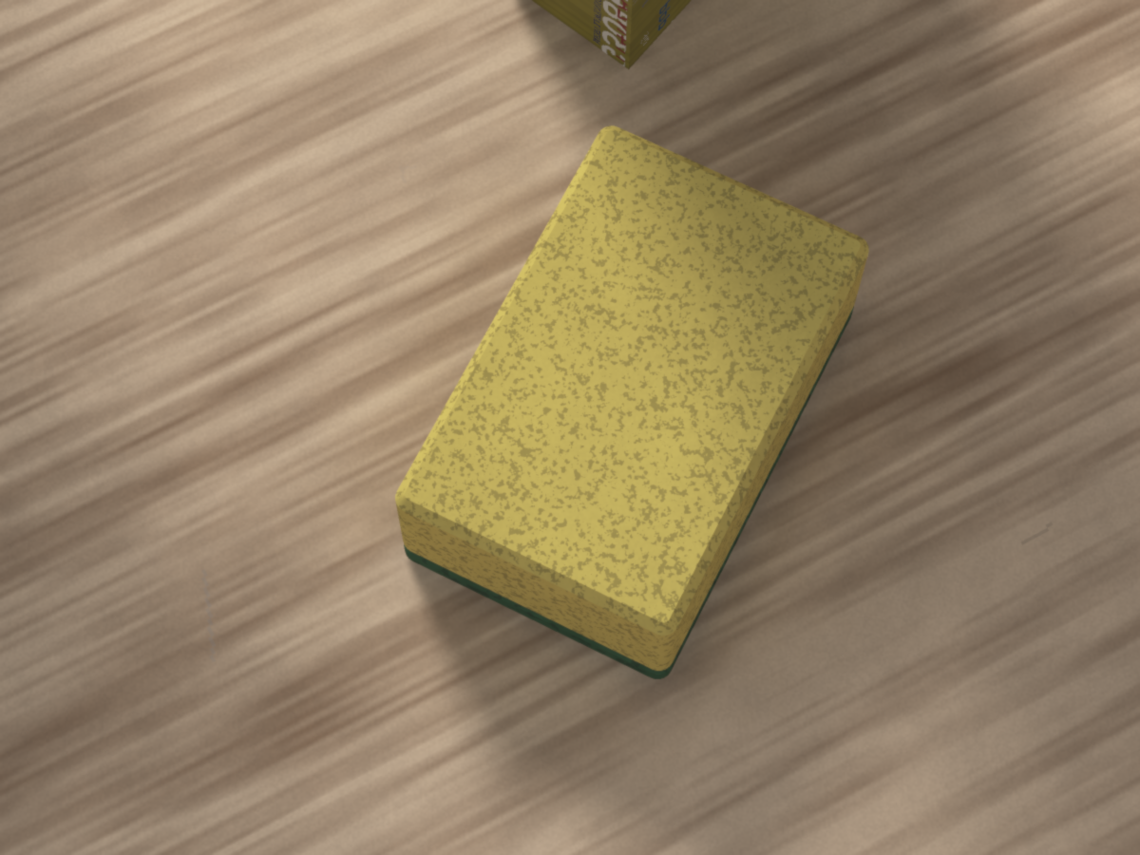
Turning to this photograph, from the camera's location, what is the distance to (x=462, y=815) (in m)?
0.525

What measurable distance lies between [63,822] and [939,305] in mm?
220

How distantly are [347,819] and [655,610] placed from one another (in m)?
0.080

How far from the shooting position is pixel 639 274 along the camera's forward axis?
0.528 m

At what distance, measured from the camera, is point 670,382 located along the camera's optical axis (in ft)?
1.705

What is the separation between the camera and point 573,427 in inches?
20.32

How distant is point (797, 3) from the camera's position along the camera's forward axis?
23.33 inches

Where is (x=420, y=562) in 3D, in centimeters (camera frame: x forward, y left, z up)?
(54.1, 3.2, -2.9)

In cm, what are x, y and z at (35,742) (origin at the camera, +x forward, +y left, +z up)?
(53.0, 11.1, -6.6)

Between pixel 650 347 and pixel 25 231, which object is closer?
pixel 650 347

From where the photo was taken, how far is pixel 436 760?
0.529m

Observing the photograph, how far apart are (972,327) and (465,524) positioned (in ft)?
0.427

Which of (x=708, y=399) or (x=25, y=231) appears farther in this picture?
(x=25, y=231)

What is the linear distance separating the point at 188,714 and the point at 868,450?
15.6 centimetres

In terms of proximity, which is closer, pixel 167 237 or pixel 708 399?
pixel 708 399

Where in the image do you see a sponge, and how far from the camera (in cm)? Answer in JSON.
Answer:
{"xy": [631, 400], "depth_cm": 51.8}

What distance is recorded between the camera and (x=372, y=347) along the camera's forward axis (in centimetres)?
56.2

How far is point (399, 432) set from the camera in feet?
1.819
